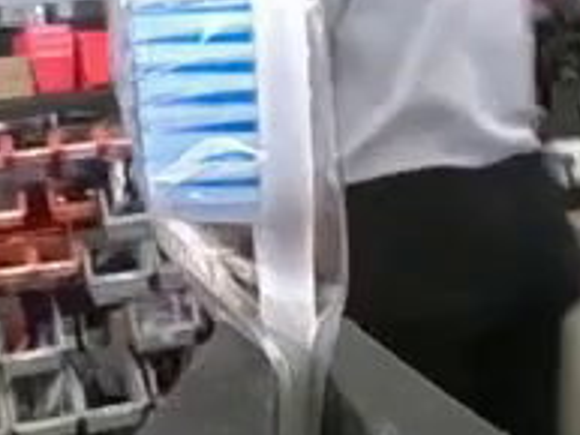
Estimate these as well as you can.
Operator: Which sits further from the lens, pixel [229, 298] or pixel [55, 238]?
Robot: pixel [55, 238]
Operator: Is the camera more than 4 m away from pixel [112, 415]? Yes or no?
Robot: no
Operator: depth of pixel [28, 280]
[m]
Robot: ~2.10 m
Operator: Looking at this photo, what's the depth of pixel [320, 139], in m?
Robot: ~0.10 m
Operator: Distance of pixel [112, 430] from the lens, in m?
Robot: ~2.14 m
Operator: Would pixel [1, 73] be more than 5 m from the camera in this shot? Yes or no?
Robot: no
